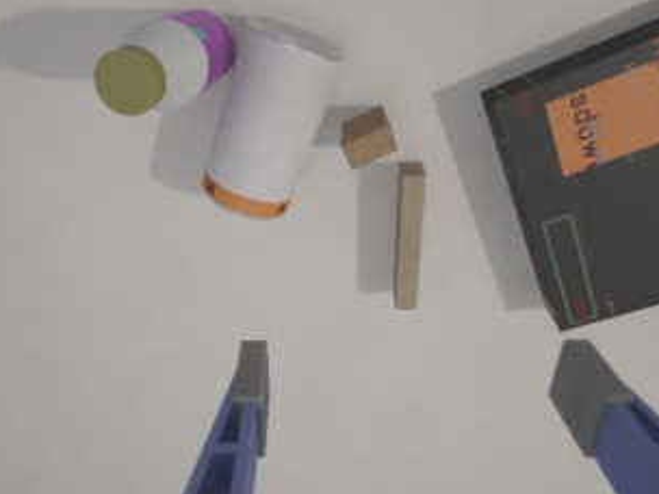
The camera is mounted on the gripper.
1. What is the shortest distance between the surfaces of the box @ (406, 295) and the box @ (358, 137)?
1.1 inches.
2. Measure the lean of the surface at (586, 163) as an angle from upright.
90 deg.
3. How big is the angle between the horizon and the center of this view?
62 deg.
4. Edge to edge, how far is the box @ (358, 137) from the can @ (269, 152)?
0.6 inches.
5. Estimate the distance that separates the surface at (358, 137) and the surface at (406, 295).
5.7 inches.
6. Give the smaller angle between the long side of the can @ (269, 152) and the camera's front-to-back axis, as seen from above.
17 deg.
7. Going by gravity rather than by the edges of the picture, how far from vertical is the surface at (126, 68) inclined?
90 deg.
